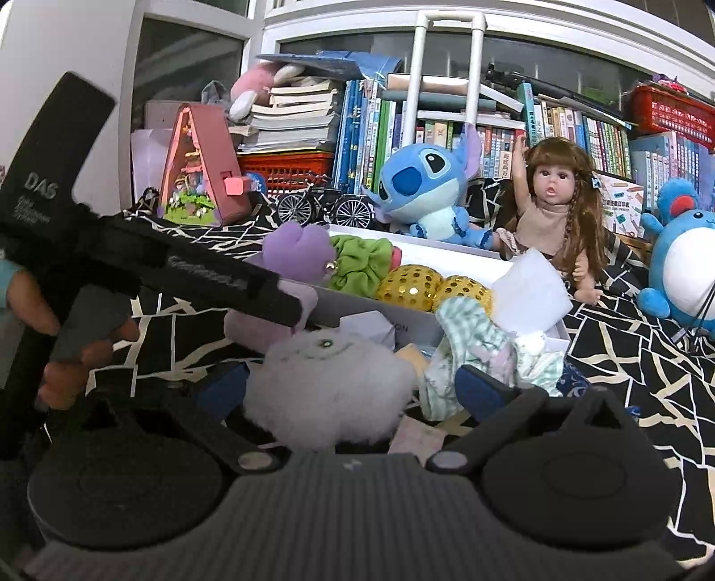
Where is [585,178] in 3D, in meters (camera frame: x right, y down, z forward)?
(0.340, -0.157, 0.383)

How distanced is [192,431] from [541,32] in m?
0.908

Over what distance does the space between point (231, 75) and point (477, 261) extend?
86.5 centimetres

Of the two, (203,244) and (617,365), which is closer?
(617,365)

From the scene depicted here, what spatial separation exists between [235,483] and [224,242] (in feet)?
1.588

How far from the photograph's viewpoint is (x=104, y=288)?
0.421ft

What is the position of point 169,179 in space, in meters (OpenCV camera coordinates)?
(-0.379, -0.220, 0.585)

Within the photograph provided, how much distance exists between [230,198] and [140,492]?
2.096 ft

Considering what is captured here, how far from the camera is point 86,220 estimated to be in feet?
0.340

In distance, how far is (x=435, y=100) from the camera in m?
0.538

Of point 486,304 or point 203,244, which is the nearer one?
point 486,304

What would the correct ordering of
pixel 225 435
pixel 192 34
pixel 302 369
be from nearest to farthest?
1. pixel 225 435
2. pixel 302 369
3. pixel 192 34

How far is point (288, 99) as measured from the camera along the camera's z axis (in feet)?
2.034

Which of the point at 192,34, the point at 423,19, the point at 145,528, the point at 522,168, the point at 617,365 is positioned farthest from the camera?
the point at 192,34

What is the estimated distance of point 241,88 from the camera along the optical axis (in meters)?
0.628

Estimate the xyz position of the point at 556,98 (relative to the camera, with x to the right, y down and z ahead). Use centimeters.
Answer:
(39.4, -36.4, 48.2)

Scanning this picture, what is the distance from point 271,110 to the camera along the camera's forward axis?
61.2 cm

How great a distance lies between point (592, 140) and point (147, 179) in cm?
95.8

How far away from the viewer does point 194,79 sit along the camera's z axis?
0.680 m

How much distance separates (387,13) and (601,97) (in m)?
0.603

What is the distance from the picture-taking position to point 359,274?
325 millimetres

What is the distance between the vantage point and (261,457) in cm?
6.2

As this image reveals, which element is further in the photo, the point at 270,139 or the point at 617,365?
the point at 270,139
